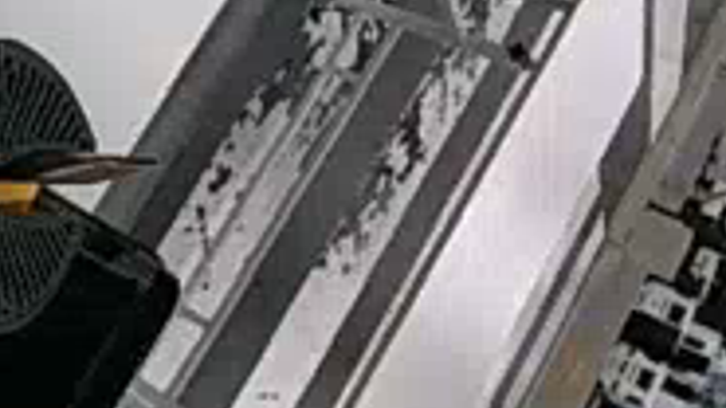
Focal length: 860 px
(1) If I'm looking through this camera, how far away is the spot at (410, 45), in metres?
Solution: 2.49
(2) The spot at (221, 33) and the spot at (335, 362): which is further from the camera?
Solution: spot at (335, 362)
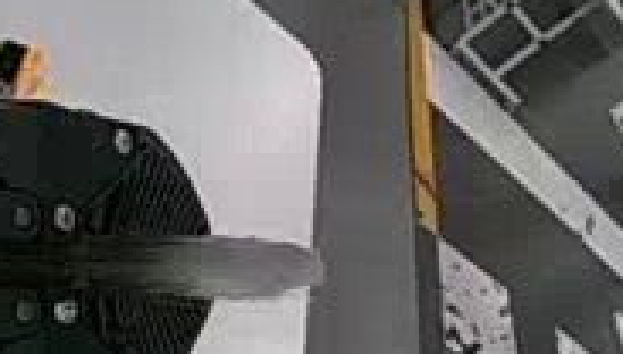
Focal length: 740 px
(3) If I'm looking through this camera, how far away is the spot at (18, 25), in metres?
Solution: 0.59
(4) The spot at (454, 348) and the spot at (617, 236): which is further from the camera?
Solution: spot at (617, 236)
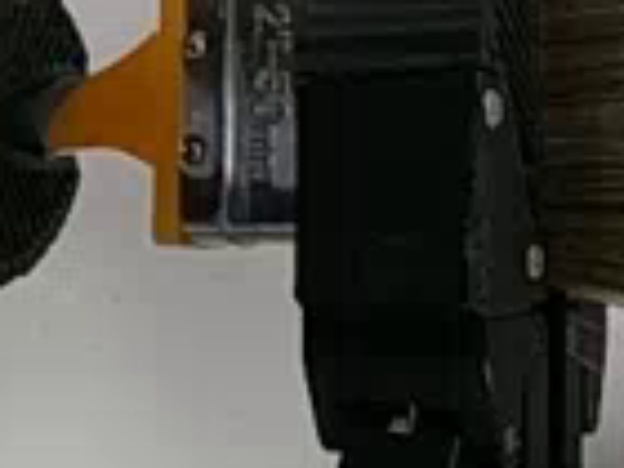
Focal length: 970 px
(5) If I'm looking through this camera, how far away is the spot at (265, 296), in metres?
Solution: 0.36
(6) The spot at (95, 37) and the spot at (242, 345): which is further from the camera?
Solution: spot at (242, 345)
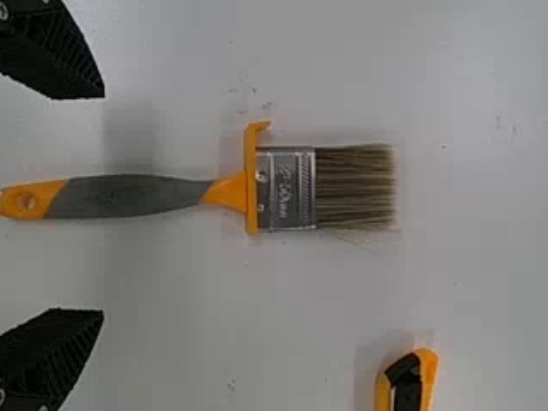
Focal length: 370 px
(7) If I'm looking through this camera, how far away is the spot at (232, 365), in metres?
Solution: 0.23
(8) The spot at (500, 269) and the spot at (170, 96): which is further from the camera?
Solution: spot at (500, 269)
